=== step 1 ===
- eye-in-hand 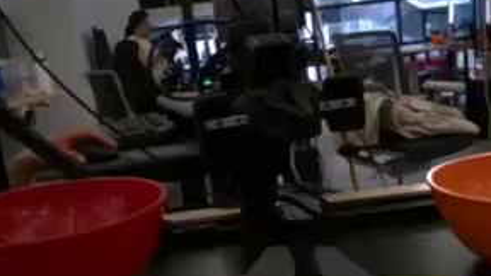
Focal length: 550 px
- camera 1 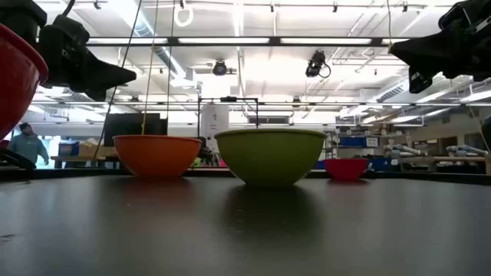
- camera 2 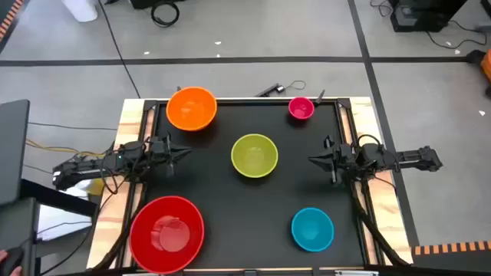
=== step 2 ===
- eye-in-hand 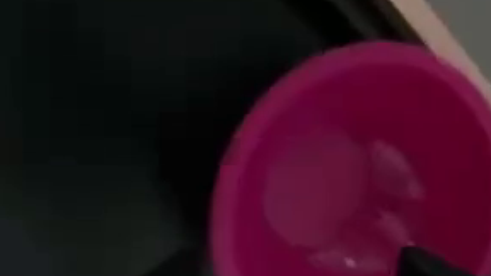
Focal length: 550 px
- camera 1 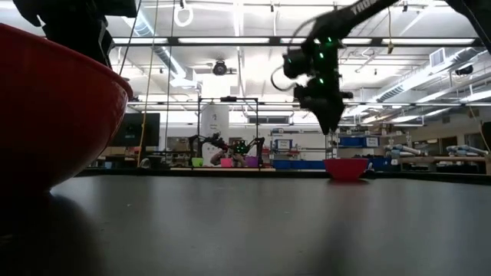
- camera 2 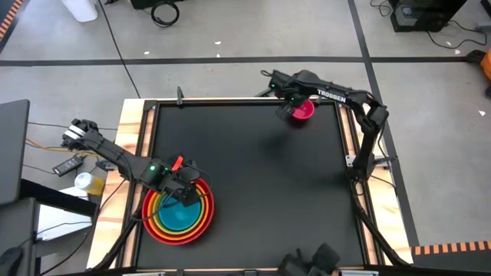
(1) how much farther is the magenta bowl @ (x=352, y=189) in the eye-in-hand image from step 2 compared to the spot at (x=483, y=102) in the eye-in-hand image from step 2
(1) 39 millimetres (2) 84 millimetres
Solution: (1)
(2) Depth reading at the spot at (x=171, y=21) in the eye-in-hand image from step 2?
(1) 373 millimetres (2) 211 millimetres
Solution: (2)
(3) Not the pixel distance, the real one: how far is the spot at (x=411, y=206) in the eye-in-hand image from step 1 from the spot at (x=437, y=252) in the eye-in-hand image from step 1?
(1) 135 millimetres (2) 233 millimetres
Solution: (1)
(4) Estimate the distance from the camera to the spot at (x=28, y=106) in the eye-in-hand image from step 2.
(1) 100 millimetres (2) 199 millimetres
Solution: (2)
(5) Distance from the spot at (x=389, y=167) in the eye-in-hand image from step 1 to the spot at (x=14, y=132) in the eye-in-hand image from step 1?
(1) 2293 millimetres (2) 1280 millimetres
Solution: (1)
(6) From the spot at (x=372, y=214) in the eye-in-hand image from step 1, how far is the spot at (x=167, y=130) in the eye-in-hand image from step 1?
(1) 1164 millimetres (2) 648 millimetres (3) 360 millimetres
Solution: (2)
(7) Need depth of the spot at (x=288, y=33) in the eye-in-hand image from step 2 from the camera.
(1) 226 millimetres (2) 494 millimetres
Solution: (1)
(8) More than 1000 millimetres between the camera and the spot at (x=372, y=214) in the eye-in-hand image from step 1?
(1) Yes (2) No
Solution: (2)
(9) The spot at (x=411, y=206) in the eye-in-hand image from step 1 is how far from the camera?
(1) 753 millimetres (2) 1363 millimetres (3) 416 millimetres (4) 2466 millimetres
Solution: (1)
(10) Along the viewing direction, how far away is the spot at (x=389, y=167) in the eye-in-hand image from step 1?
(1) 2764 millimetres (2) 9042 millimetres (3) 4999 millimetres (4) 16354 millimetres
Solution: (1)
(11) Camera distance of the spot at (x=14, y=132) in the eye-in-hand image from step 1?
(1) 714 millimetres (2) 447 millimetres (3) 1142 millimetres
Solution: (1)
